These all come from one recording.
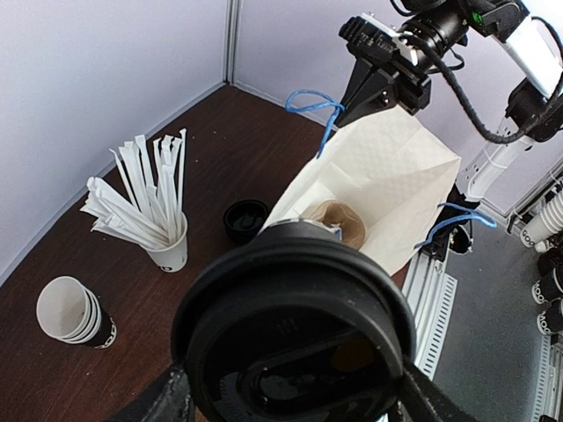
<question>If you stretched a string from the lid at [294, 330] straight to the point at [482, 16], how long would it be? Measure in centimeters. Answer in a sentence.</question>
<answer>The 3D distance between the lid at [294, 330] and the point at [482, 16] comes to 34.2 cm.</answer>
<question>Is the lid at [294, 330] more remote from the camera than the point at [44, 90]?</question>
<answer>Nope.</answer>
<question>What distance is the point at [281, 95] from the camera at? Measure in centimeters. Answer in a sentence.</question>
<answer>The point at [281, 95] lies at roughly 88.1 cm from the camera.</answer>
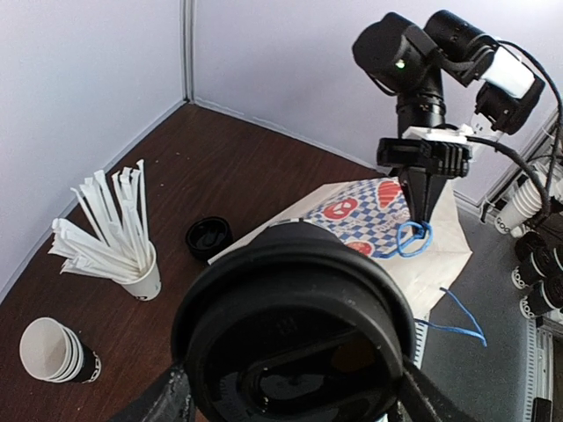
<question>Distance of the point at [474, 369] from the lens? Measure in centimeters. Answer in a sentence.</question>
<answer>From the viewpoint of this photo, the point at [474, 369] is 49.6 cm away.</answer>
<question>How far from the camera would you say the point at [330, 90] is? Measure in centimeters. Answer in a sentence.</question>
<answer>The point at [330, 90] appears at a camera distance of 73.4 cm.</answer>
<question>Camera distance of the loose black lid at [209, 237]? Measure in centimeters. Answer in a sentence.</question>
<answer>The depth of the loose black lid at [209, 237] is 56.1 cm.</answer>
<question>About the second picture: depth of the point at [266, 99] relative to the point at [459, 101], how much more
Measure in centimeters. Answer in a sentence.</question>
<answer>The distance from the camera to the point at [266, 99] minus the distance to the point at [459, 101] comes out to 22.3 cm.</answer>
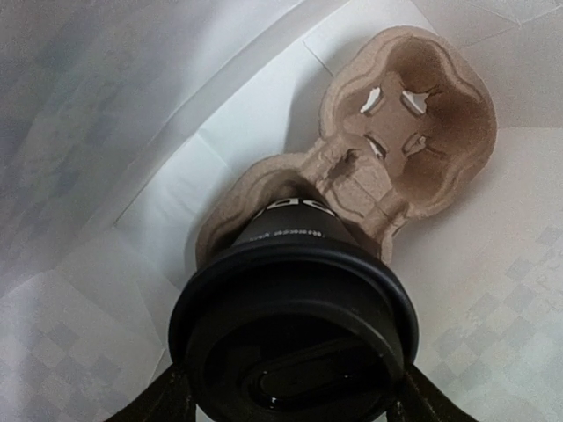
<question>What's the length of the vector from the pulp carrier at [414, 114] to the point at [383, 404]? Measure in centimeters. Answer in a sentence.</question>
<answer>distance from the pulp carrier at [414, 114] to the point at [383, 404] is roughly 18.2 cm</answer>
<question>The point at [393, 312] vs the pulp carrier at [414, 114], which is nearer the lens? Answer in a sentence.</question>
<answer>Checking the point at [393, 312] against the pulp carrier at [414, 114], the one with less depth is the point at [393, 312].</answer>
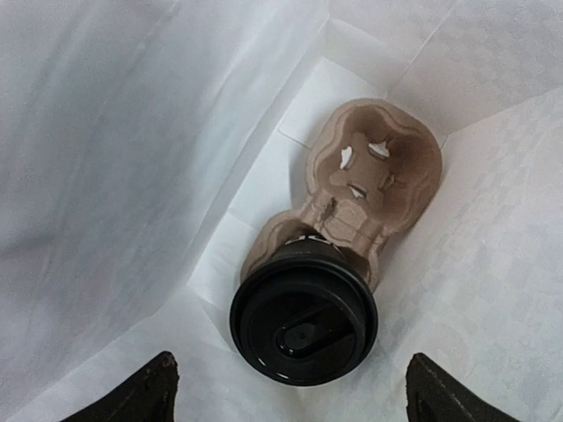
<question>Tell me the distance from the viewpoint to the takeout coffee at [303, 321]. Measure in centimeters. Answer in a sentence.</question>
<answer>The depth of the takeout coffee at [303, 321] is 17.3 cm.</answer>
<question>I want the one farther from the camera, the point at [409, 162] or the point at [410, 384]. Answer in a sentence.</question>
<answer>Between the point at [409, 162] and the point at [410, 384], the object deeper in the scene is the point at [409, 162].</answer>
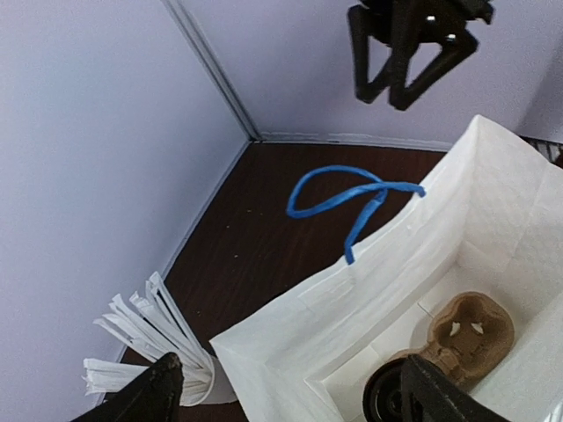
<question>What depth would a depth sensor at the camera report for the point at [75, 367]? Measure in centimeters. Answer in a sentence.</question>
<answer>Relative to the camera, the point at [75, 367] sits at a depth of 47.1 cm.</answer>
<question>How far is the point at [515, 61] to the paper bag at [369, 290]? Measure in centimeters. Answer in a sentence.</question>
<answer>The distance from the point at [515, 61] to the paper bag at [369, 290] is 47.2 cm.</answer>
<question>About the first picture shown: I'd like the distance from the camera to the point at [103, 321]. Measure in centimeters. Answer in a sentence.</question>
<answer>The estimated depth of the point at [103, 321] from the camera is 36.4 cm.</answer>
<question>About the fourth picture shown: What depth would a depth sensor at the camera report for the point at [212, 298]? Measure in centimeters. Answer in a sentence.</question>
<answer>The point at [212, 298] lies at roughly 30.5 cm from the camera.</answer>
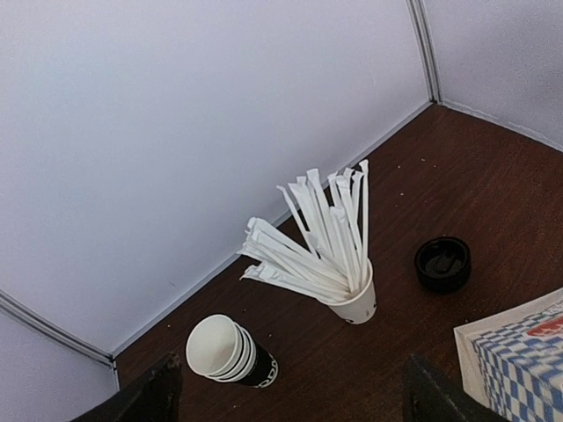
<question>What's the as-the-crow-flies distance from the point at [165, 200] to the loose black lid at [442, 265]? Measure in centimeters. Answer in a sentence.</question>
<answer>The direct distance between the point at [165, 200] and the loose black lid at [442, 265] works out to 51.3 cm.</answer>
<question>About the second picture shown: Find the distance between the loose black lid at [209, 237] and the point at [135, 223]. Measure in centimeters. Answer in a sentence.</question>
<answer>The real-world distance between the loose black lid at [209, 237] and the point at [135, 223] is approximately 17.1 cm.</answer>
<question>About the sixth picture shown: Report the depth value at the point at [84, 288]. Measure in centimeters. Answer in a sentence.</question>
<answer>The distance from the camera to the point at [84, 288] comes out to 53.7 cm.</answer>
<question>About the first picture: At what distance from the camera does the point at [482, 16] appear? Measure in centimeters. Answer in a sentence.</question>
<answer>The camera is separated from the point at [482, 16] by 21.2 cm.</answer>
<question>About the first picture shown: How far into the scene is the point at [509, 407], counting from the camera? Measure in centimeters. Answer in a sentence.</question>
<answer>Along the camera's viewing axis, the point at [509, 407] is 43.3 cm out.</answer>
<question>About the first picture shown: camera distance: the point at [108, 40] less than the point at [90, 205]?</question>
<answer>Nope.</answer>
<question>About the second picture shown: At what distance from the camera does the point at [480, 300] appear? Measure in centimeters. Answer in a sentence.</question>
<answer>Seen from the camera, the point at [480, 300] lies at a depth of 60.2 cm.</answer>
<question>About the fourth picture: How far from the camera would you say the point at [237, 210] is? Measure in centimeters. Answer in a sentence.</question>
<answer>The camera is separated from the point at [237, 210] by 30.3 cm.</answer>
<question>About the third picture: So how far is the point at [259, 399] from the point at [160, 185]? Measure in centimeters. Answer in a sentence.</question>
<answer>A string stretched from the point at [259, 399] to the point at [160, 185] would measure 16.7 cm.</answer>
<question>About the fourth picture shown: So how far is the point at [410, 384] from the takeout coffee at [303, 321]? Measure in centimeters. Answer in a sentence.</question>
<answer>The actual distance between the point at [410, 384] and the takeout coffee at [303, 321] is close to 9.1 cm.</answer>
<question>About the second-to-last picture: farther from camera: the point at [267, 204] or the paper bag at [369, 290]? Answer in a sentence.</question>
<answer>When the point at [267, 204] and the paper bag at [369, 290] are compared by camera distance, the farther is the point at [267, 204].</answer>
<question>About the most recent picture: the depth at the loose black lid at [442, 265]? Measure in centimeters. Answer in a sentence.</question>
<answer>From where the picture was taken, the loose black lid at [442, 265] is about 41.2 cm away.</answer>
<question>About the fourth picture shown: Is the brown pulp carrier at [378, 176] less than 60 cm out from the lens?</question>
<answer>Yep.</answer>
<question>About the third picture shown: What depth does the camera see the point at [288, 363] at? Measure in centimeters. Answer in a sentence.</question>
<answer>The distance from the camera to the point at [288, 363] comes out to 7.5 cm.</answer>
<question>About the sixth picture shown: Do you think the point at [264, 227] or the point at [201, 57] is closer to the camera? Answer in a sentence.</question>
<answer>Between the point at [201, 57] and the point at [264, 227], the nearer to the camera turns out to be the point at [264, 227].</answer>
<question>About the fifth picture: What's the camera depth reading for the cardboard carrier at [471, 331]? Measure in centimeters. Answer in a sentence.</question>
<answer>The distance from the camera to the cardboard carrier at [471, 331] comes out to 34.5 cm.</answer>
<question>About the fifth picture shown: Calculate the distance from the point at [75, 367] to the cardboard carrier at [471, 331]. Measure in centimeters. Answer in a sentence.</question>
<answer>Measured in 3D, the distance from the point at [75, 367] to the cardboard carrier at [471, 331] is 75.0 cm.</answer>
